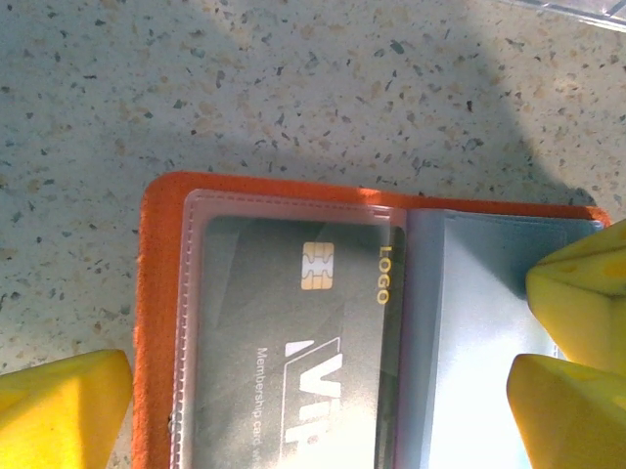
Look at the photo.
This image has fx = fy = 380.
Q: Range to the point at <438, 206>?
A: 114 mm
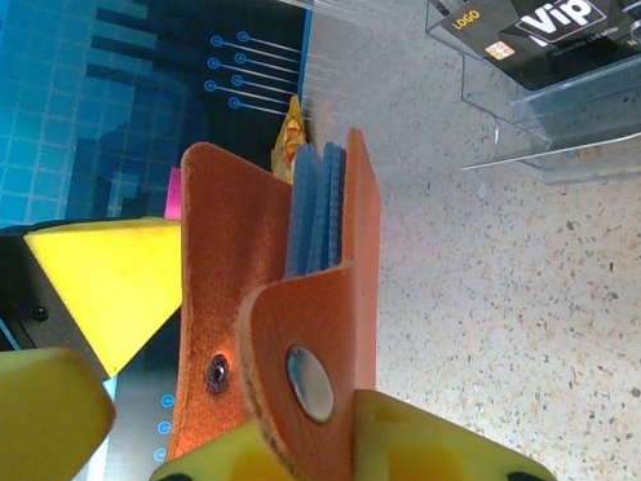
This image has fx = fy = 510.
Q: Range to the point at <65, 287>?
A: 174 mm
